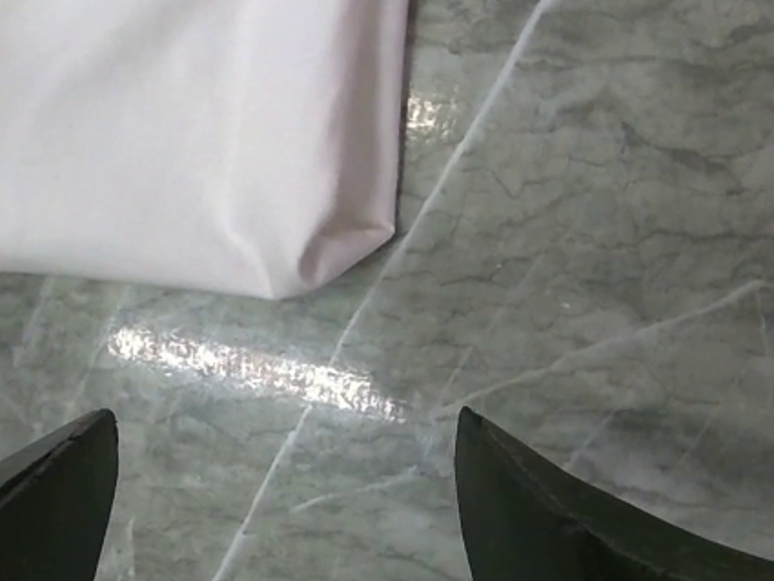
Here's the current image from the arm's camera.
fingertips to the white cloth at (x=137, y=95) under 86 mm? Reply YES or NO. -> NO
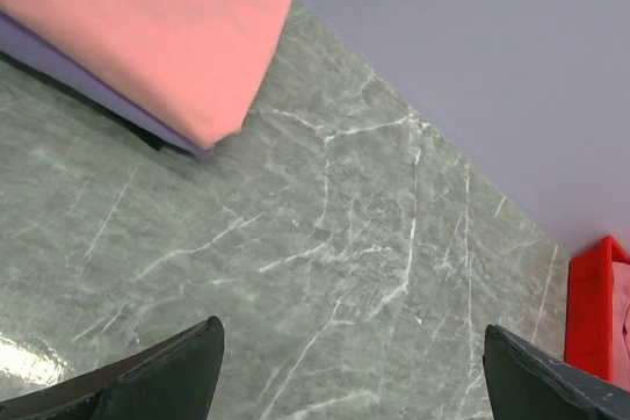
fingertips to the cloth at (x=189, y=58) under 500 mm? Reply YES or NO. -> YES
